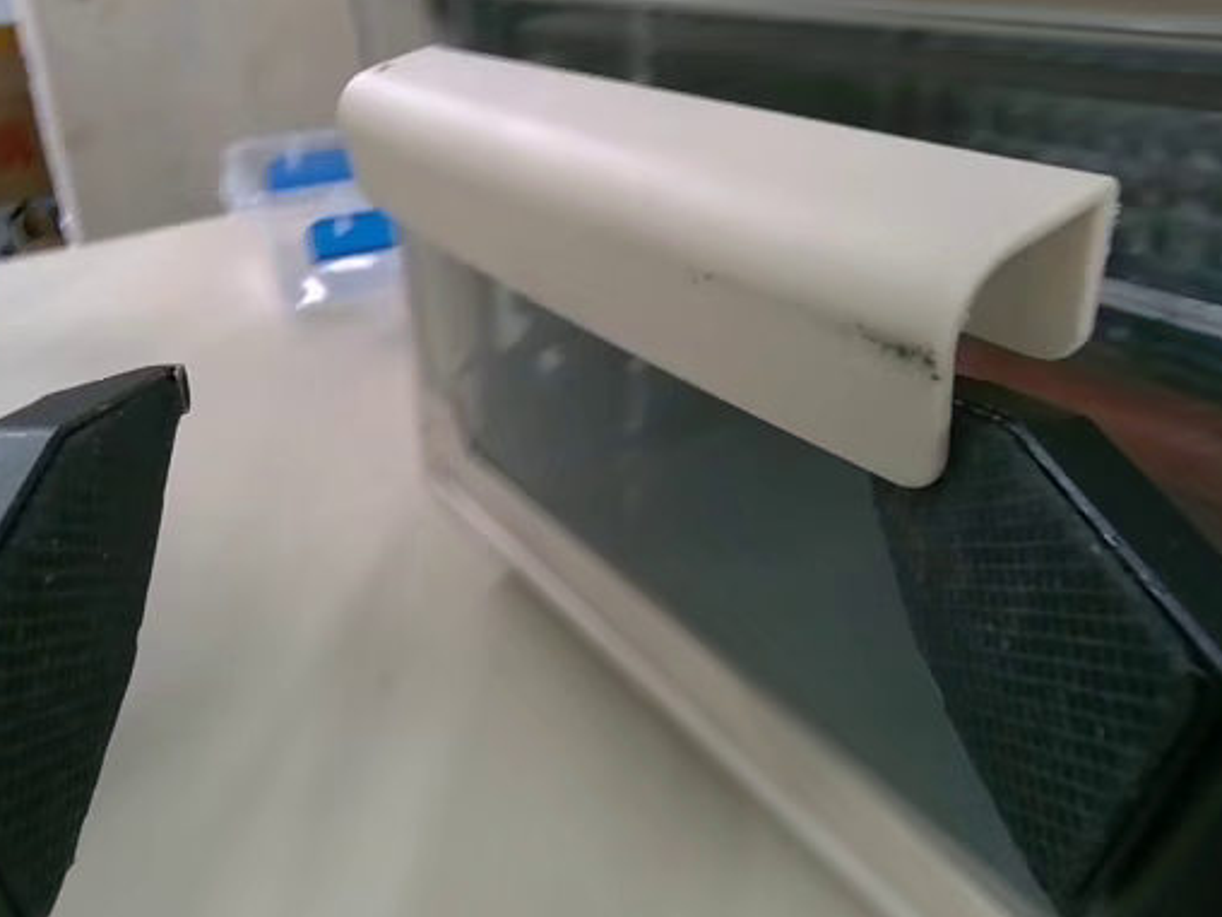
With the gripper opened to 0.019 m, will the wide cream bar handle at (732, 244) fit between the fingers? No
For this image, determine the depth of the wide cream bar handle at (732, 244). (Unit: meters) 0.096 m
